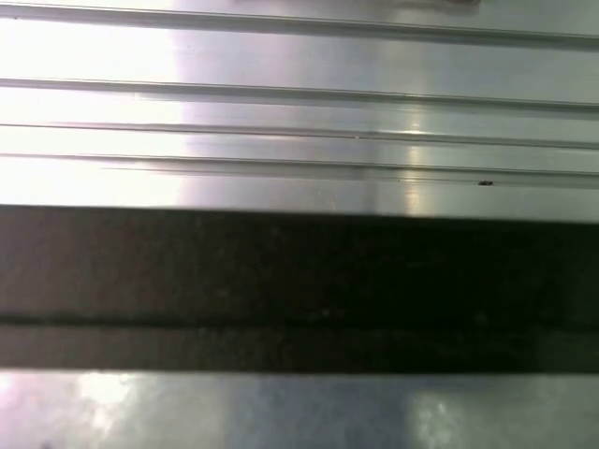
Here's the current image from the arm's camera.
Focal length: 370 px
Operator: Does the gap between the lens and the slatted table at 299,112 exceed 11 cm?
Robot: yes
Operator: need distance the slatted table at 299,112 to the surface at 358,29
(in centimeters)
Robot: 5.7 cm
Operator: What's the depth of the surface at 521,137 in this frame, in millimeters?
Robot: 216 mm
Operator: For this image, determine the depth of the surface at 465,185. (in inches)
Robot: 8.5 in
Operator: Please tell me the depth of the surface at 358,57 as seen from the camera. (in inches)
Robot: 8.2 in
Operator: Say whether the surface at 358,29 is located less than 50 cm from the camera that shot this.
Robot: yes
